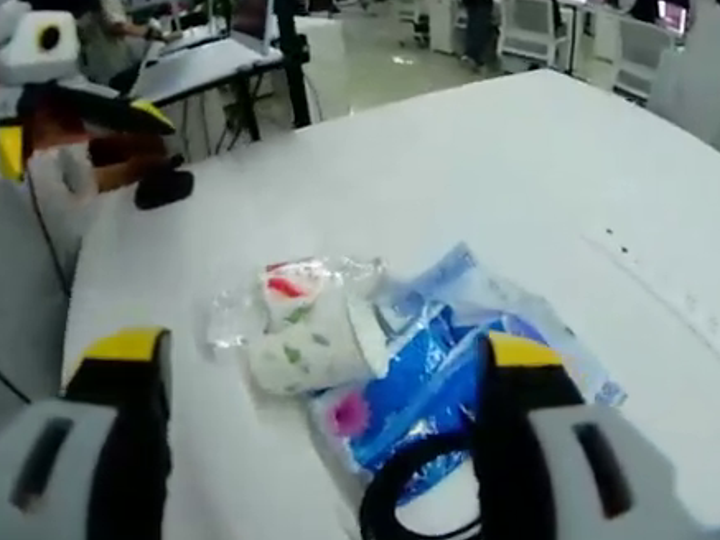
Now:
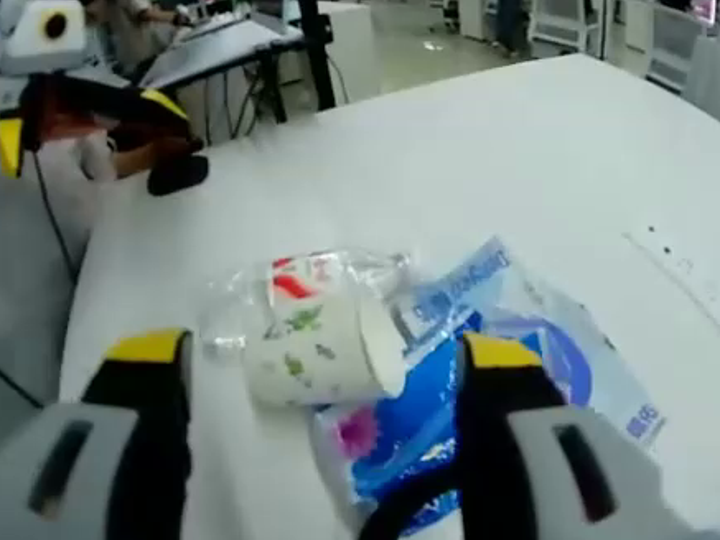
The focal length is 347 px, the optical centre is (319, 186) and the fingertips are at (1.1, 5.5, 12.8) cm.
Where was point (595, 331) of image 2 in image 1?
[556, 320]
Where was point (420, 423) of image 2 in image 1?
[405, 403]
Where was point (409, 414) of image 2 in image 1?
[394, 395]
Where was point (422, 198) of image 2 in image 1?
[395, 209]
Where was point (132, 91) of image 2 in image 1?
[122, 101]
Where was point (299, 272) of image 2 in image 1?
[290, 275]
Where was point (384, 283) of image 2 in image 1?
[365, 284]
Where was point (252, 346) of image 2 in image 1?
[252, 340]
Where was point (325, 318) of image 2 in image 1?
[318, 313]
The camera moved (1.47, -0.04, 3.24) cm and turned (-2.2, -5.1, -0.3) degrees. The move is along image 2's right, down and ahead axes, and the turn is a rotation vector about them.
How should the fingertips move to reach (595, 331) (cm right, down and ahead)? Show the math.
Same point in image 1: (556, 320)
Lens distortion: too large to triangulate
Depth: about 17.5 cm
Right of the camera: about 20.1 cm
Down from the camera: about 10.6 cm
From the fingertips = (right, down, depth) - fingertips = (20.1, 10.6, 17.5) - (1.1, 5.5, 12.8) = (19.0, 5.1, 4.7) cm
Between the fingers? no
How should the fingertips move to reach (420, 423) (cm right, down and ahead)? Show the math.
Same point in image 1: (405, 403)
Lens distortion: too large to triangulate
Depth: about 15.3 cm
Right of the camera: about 5.6 cm
Down from the camera: about 13.2 cm
From the fingertips = (right, down, depth) - fingertips = (5.6, 13.2, 15.3) - (1.1, 5.5, 12.8) = (4.5, 7.7, 2.5) cm
Between the fingers? no
